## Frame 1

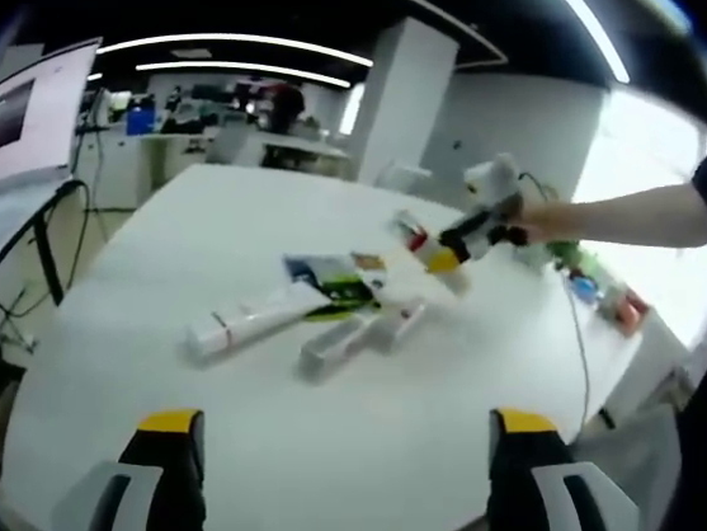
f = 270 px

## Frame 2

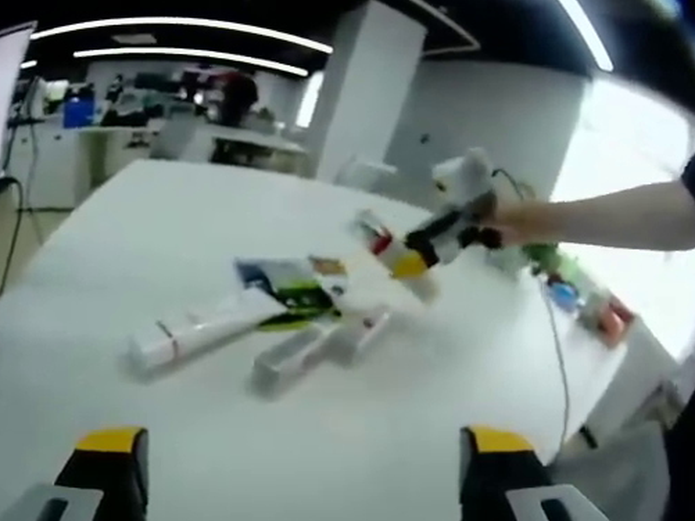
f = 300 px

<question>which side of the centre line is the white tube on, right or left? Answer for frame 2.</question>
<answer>left</answer>
